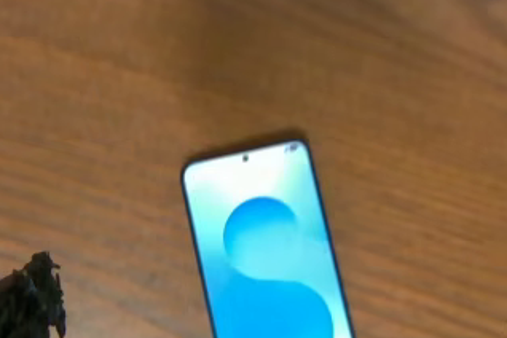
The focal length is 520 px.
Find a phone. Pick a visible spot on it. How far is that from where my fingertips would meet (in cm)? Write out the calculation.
Where the fingertips would meet: pixel (282, 303), depth ≈ 9.5 cm
Phone: pixel (260, 231), depth ≈ 28.9 cm
Forward = object depth − fingertip depth = 28.9 − 9.5 = 19.4 cm
Right of the fingertips ≈ -1.4 cm
Down from the fingertips ≈ 2.9 cm
Distance = √(forward² + right² + down²) = √(19.4² + (-1.4)² + 2.9²) = 19.7 cm
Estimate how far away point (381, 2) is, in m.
0.333
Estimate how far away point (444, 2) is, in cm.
34.1
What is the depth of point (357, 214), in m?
0.309
